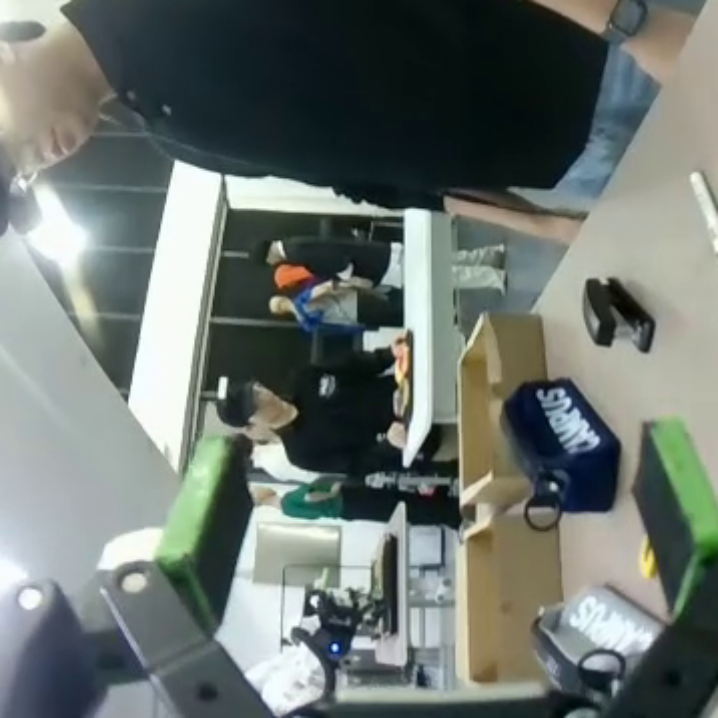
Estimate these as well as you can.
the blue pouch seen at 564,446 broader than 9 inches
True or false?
false
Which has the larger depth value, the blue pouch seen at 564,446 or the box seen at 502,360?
box
